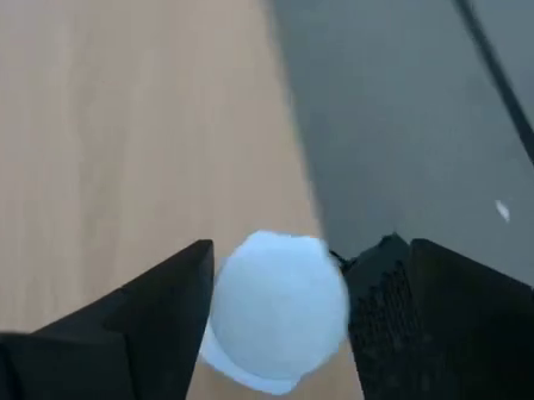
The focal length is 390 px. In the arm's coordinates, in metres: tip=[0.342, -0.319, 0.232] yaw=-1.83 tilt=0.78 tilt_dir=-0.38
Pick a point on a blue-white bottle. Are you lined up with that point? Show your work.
Blue-white bottle: pixel (278, 311)
Going straight down, the gripper lands at: (306, 258)
Gap right in the image: about -0.009 m
Gap up in the image: about -0.015 m
Image right, in the arm's axes = (cos(yaw), sin(yaw)) = (cos(-1.83), sin(-1.83)) = (-0.256, -0.967)
Image up, in the arm's axes = (-sin(yaw), cos(yaw)) = (0.967, -0.256)
Move = gap right * image right + gap up * image up = -0.009 * (-0.256, -0.967) + (-0.015) * (0.967, -0.256) = (-0.012, 0.013) m
New position = tip + move = (0.342, -0.319) + (-0.012, 0.013) = (0.330, -0.306) m
Length of the move = sqrt((-0.012)^2 + 0.013^2) = 0.018 m
Lined up (within 0.02 m)? 0.018 < 0.02, so yes
